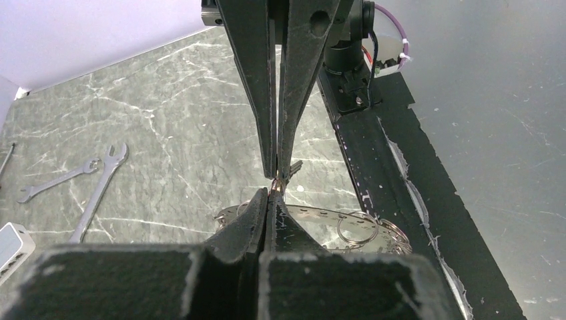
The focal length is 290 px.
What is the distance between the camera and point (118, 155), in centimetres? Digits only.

52.3

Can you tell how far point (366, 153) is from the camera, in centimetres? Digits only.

41.6

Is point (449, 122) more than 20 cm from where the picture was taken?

yes

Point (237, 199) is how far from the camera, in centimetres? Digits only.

43.3

